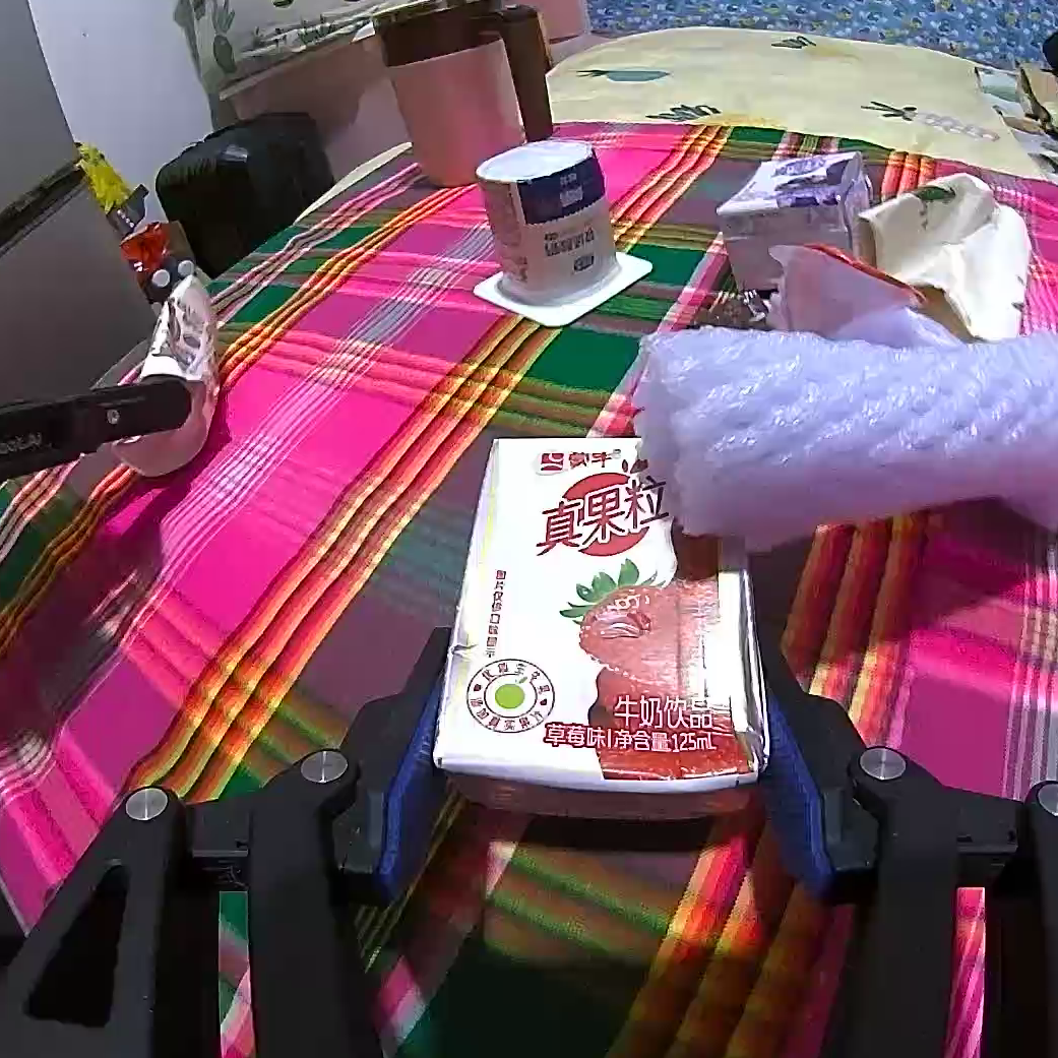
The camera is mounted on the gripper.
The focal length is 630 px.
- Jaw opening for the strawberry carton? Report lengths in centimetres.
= 5.0
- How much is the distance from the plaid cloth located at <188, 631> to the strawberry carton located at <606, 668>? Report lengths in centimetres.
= 14.5
